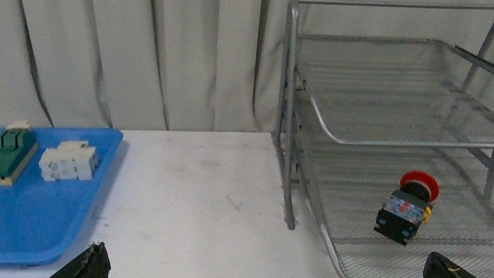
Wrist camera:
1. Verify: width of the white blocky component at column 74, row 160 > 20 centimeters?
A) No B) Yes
A)
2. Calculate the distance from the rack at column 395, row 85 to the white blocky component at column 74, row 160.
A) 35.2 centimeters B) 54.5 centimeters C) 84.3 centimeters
B)
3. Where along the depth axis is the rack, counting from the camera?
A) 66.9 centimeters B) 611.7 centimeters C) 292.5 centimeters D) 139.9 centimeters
A)
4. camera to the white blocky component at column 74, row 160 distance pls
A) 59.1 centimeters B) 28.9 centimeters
A)
